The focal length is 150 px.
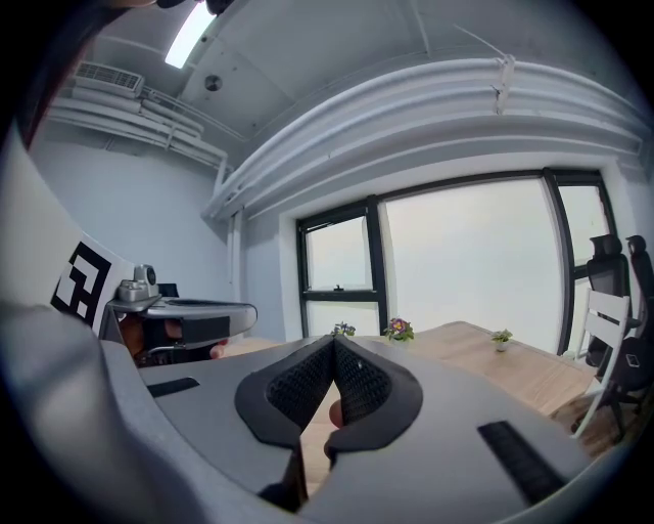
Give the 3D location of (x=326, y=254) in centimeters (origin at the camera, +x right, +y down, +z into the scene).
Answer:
(-7.9, -7.0, 163.7)

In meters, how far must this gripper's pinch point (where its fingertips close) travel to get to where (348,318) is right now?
1.47

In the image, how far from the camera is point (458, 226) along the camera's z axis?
3.338 feet

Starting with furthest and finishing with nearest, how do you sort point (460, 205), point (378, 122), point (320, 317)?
point (320, 317) > point (460, 205) > point (378, 122)

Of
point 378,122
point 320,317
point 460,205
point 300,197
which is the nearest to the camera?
point 378,122

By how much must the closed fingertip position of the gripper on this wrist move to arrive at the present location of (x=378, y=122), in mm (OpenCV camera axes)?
(278, -896, 625)

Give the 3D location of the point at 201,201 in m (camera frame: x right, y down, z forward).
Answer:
(-1.822, -0.824, 1.663)

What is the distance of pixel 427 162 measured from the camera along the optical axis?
2.809ft

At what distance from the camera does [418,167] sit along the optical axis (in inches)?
35.14

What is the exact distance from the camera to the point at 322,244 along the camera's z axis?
5.449 ft

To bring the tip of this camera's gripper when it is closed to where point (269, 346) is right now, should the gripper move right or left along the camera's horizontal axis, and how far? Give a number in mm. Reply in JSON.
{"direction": "left", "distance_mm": 347}

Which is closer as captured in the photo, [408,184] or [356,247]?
[408,184]

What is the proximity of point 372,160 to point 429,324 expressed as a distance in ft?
4.63

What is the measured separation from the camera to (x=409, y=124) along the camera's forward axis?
73.5 centimetres

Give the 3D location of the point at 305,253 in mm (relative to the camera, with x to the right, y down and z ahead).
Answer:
(-331, -87, 1740)

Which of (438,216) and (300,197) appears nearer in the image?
(438,216)

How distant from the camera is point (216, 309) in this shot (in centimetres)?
10.8

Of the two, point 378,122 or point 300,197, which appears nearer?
point 378,122

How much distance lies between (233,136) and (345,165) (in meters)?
1.99

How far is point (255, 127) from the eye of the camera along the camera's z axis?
1.71m

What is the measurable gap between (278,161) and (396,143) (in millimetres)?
934

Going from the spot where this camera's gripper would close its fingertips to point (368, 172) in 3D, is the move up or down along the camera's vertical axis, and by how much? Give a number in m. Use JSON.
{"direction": "up", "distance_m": 0.737}

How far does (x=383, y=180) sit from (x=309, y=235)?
1.01 meters

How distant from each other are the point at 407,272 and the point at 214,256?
2314mm

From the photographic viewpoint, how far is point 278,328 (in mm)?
1511

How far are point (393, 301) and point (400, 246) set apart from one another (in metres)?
0.48

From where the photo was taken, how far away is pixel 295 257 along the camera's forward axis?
67.30 inches
